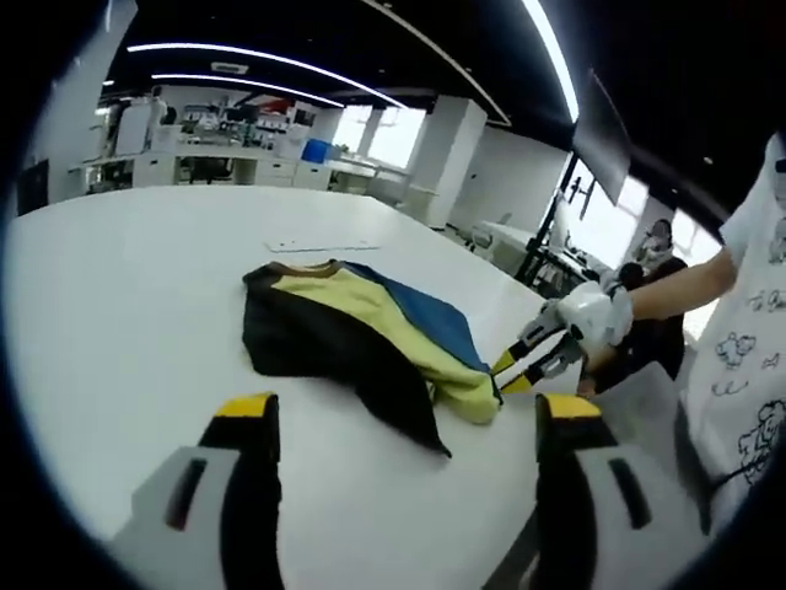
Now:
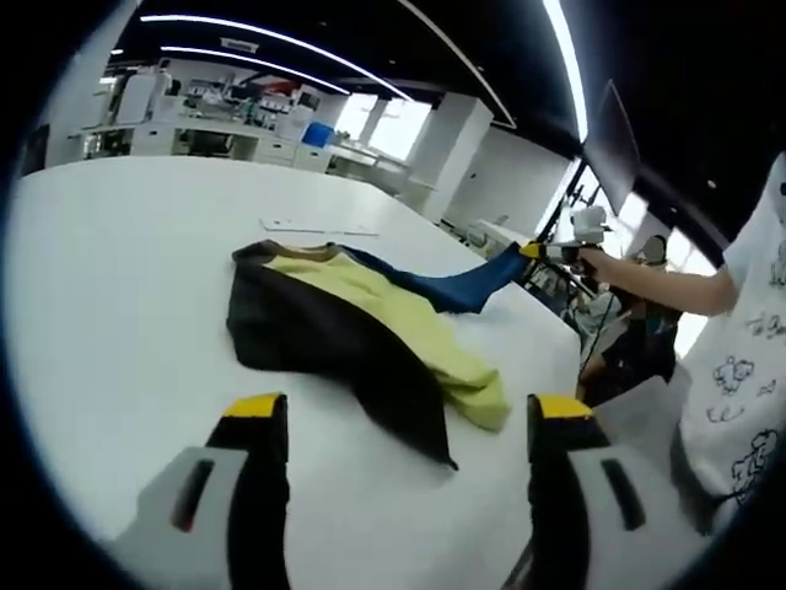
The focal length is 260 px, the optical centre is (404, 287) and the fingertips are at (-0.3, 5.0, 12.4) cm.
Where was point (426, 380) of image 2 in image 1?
[419, 381]
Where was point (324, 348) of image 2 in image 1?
[330, 355]
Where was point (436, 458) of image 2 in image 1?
[431, 447]
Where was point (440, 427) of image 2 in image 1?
[431, 422]
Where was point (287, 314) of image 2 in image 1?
[296, 327]
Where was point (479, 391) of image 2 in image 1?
[471, 388]
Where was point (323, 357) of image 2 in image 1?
[329, 363]
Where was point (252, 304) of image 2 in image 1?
[264, 321]
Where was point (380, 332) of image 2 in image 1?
[376, 339]
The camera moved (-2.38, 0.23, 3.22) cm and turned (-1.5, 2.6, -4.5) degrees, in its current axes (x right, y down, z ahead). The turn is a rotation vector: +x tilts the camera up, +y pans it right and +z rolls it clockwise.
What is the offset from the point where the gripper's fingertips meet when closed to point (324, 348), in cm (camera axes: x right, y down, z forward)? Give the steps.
In image 1: (330, 355)
Lens distortion: too large to triangulate
Depth ≈ 21.1 cm
Right of the camera ≈ -6.9 cm
Down from the camera ≈ 5.2 cm
From the fingertips = (right, down, depth) - fingertips = (-6.9, 5.2, 21.1) - (-0.3, 5.0, 12.4) = (-6.6, 0.2, 8.7) cm
Would closing now pinch that exact spot? no
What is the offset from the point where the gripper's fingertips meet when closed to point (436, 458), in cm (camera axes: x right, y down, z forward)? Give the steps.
In image 1: (431, 447)
Lens distortion: too large to triangulate
Depth ≈ 19.9 cm
Right of the camera ≈ 2.9 cm
Down from the camera ≈ 15.6 cm
From the fingertips = (right, down, depth) - fingertips = (2.9, 15.6, 19.9) - (-0.3, 5.0, 12.4) = (3.2, 10.6, 7.5) cm
Would closing now pinch that exact spot? no
